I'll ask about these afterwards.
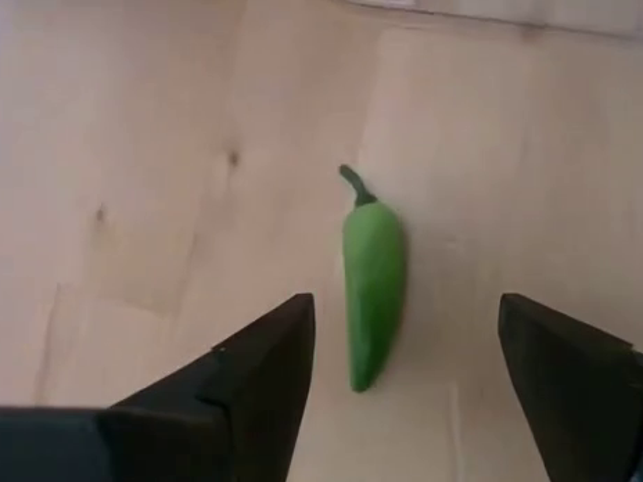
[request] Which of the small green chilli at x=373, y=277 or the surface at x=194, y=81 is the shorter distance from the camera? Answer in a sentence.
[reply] Between the small green chilli at x=373, y=277 and the surface at x=194, y=81, the one closer to the camera is the small green chilli at x=373, y=277.
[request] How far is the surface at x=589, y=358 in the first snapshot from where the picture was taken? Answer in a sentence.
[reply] The surface at x=589, y=358 in the first snapshot lies at roughly 69 mm from the camera.
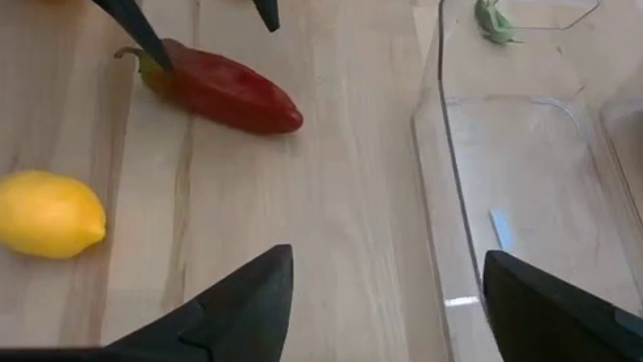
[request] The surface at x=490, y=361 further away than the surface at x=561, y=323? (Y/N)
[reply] Y
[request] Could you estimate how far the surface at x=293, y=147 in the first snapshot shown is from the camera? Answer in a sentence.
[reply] From the lens, the surface at x=293, y=147 in the first snapshot shown is about 144 mm away.
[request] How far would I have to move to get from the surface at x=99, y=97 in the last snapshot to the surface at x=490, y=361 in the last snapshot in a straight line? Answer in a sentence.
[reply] The surface at x=99, y=97 in the last snapshot and the surface at x=490, y=361 in the last snapshot sit about 337 mm from each other.
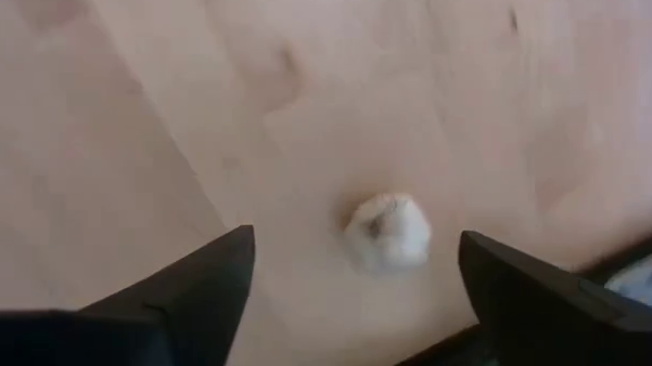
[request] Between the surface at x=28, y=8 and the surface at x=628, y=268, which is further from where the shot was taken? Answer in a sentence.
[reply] When the surface at x=628, y=268 and the surface at x=28, y=8 are compared by camera distance, the farther is the surface at x=628, y=268.
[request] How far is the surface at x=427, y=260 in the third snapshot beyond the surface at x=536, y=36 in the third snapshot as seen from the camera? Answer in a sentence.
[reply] Compared with the surface at x=536, y=36 in the third snapshot, the surface at x=427, y=260 in the third snapshot is farther from the lens by 44 mm.
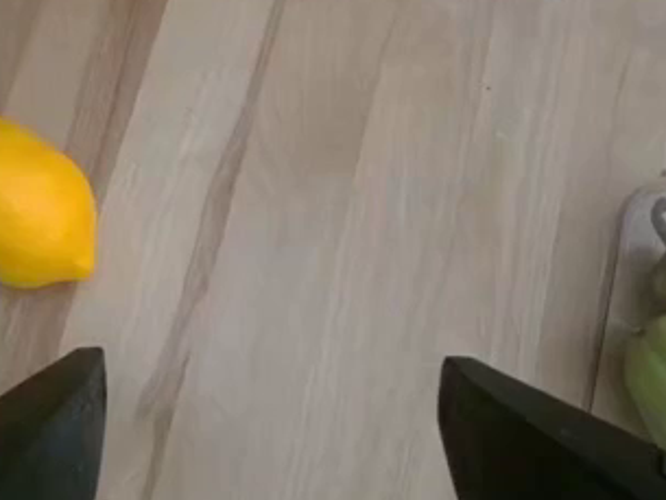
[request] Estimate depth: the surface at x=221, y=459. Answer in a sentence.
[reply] From where the picture was taken, the surface at x=221, y=459 is about 258 mm away.
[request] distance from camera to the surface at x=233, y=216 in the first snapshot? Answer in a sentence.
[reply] Seen from the camera, the surface at x=233, y=216 in the first snapshot lies at a depth of 148 mm.
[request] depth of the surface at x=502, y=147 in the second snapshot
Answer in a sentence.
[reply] Measured from the camera, the surface at x=502, y=147 in the second snapshot is 332 mm away.
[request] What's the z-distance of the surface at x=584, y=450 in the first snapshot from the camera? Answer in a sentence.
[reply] The distance between the lens and the surface at x=584, y=450 in the first snapshot is 72 mm.
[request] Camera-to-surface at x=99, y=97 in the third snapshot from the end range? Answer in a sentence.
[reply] In camera coordinates, the surface at x=99, y=97 in the third snapshot from the end has a depth of 332 mm.
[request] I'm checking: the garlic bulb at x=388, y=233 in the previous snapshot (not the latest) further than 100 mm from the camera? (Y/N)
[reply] Y
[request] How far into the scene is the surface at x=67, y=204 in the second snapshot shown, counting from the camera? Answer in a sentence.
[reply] The distance between the lens and the surface at x=67, y=204 in the second snapshot shown is 254 mm.
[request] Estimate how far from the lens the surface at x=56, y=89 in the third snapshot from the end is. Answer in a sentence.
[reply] From where the picture was taken, the surface at x=56, y=89 in the third snapshot from the end is about 333 mm away.
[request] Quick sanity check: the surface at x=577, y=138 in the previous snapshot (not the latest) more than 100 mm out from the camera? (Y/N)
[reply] Y
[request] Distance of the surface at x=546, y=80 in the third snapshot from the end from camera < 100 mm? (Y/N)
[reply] N
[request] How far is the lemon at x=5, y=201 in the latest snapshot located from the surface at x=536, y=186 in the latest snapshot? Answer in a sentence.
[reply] In the real scene, the lemon at x=5, y=201 in the latest snapshot and the surface at x=536, y=186 in the latest snapshot are separated by 223 mm, point to point.
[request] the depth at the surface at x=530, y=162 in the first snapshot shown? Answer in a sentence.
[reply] The depth at the surface at x=530, y=162 in the first snapshot shown is 123 mm.
